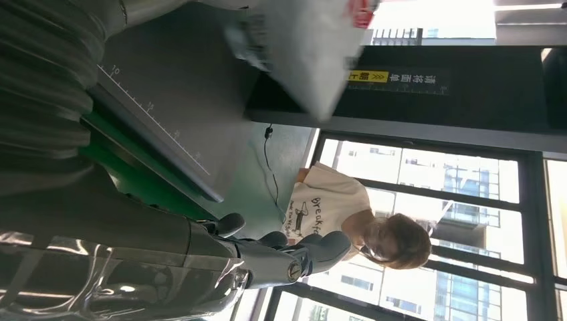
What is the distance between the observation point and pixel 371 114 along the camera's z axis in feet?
1.34

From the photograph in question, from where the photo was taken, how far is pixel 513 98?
363 millimetres

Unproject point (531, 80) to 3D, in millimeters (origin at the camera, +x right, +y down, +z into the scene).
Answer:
(321, -108, 367)

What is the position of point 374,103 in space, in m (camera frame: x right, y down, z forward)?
(0.132, -0.087, 0.414)

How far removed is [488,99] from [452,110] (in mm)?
46

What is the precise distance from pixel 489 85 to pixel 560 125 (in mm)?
90

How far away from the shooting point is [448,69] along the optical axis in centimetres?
40.5

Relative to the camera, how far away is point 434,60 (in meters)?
0.42

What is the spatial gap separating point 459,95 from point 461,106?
1.9cm

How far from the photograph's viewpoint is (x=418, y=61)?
1.391 feet

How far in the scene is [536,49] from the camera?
0.38 metres

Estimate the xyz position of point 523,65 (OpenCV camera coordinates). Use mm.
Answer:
(320, -132, 378)

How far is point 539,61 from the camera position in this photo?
0.38 m

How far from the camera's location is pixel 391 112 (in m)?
0.40

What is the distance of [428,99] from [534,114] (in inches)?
4.73

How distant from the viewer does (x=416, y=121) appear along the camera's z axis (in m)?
0.39

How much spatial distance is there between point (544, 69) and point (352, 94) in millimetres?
243
